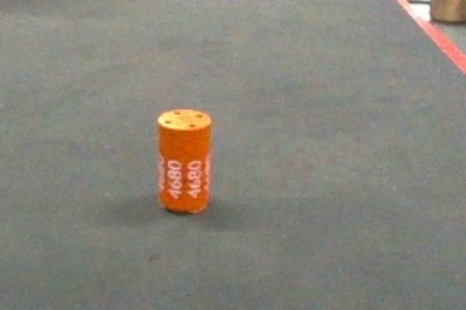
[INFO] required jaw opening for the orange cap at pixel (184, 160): 4.4 cm
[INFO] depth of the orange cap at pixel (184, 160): 57.4 cm
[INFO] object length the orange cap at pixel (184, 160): 9.1 cm
